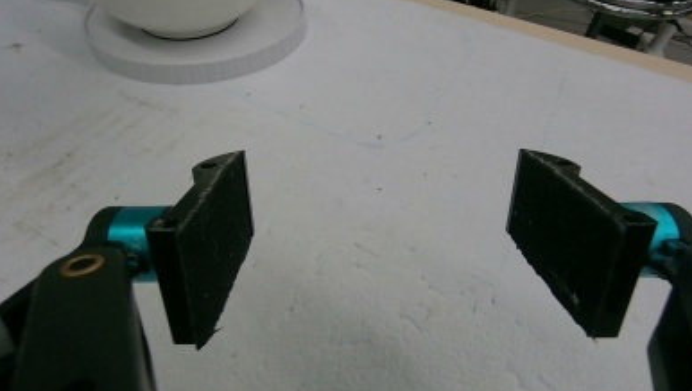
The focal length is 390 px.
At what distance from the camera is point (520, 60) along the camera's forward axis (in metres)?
0.301

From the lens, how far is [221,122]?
0.779ft

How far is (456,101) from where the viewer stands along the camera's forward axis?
0.854 feet

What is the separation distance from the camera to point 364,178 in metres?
0.210

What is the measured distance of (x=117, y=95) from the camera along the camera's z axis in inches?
9.93

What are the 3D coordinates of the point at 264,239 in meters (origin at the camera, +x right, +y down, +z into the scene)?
(-0.038, 0.021, 0.184)

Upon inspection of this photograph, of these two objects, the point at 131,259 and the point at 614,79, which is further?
the point at 614,79

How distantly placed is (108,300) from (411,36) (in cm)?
31.0

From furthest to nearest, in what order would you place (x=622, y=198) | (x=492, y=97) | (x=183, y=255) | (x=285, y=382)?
(x=492, y=97), (x=622, y=198), (x=285, y=382), (x=183, y=255)

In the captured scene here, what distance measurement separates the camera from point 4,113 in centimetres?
23.7

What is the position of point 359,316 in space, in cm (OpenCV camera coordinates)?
(0.6, 5.0, 16.1)

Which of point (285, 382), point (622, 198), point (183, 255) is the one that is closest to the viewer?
point (183, 255)

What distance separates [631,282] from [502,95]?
0.217 metres

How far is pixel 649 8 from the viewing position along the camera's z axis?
780 millimetres

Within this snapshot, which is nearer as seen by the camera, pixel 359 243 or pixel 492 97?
pixel 359 243

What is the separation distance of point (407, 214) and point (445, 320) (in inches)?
2.18

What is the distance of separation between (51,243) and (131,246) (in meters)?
0.133

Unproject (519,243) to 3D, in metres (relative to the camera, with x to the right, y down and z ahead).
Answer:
(0.048, 0.013, 0.107)

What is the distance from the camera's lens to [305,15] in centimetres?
31.2

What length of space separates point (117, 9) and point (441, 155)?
0.724ft

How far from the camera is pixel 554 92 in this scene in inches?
10.76

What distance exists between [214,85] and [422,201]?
16.3cm

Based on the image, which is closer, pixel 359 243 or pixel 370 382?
pixel 370 382
